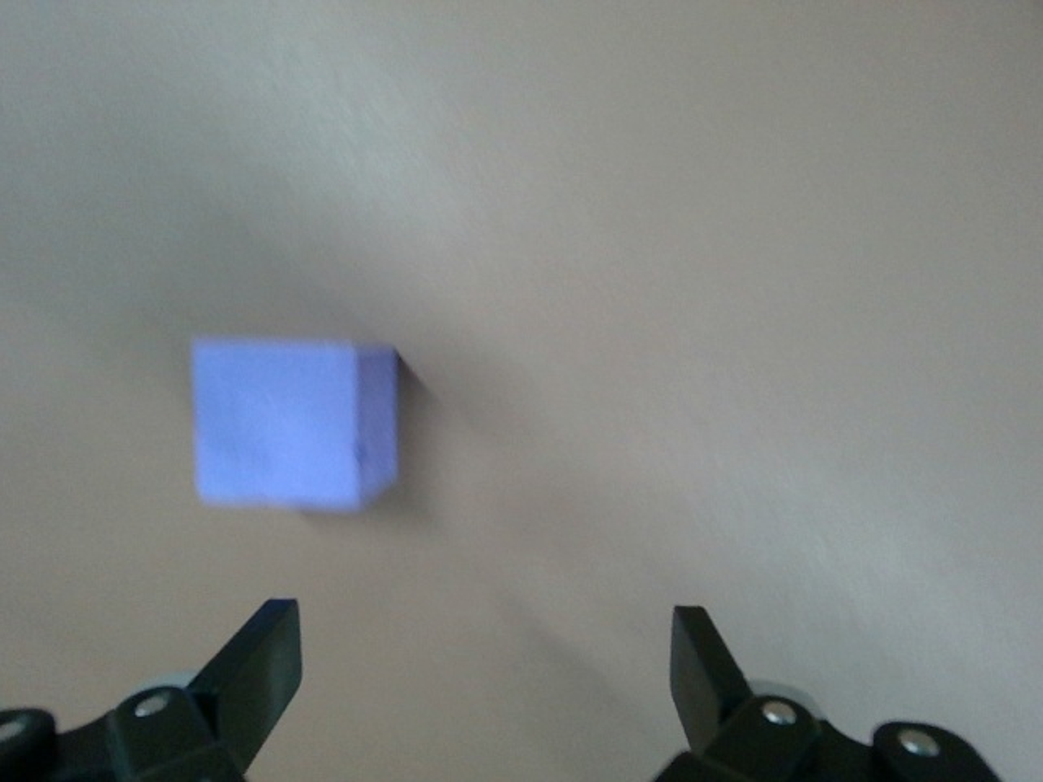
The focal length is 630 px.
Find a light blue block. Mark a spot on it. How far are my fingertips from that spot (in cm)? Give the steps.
Where the fingertips would meet: at (486, 636), depth ≈ 16.4 cm
Light blue block: at (295, 416), depth ≈ 22.7 cm
Ahead = object depth − fingertip depth = 22.7 − 16.4 = 6.3 cm
Right of the fingertips ≈ -7.3 cm
Down from the fingertips ≈ -5.6 cm
Distance = √(ahead² + right² + down²) = √(6.3² + (-7.3)² + (-5.6)²) = 11.2 cm
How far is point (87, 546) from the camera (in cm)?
29.7
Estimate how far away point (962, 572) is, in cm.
28.5
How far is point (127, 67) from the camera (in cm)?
27.9
